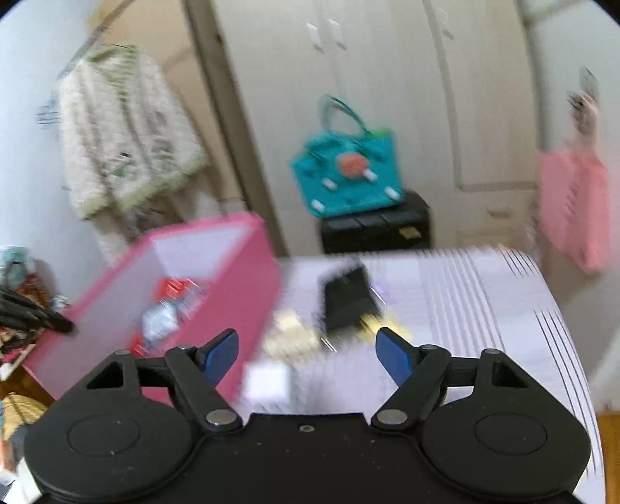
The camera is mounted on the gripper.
Estimate the distance from the camera to the white square located at [267, 381]. Reply in plain English.
Answer:
The white square located at [267, 381] sits about 24.5 centimetres away.
Estimate the distance from the camera to the pink box located at [255, 271]. Reply in plain English.
Answer:
The pink box located at [255, 271] sits about 32.7 centimetres away.
Estimate the distance from the camera to the black stool located at [376, 229]. Reply in plain English.
Answer:
The black stool located at [376, 229] sits about 82.3 centimetres away.
Estimate the distance from the camera to point [245, 345]. Reply in plain English.
Answer:
Point [245, 345] sits about 29.4 centimetres away.
Estimate the distance from the camera to point [479, 230]. Reply in plain English.
Answer:
Point [479, 230] sits about 97.0 centimetres away.
Estimate the distance from the camera to point [125, 213]. Reply in plain English.
Answer:
Point [125, 213] sits about 91.4 centimetres away.
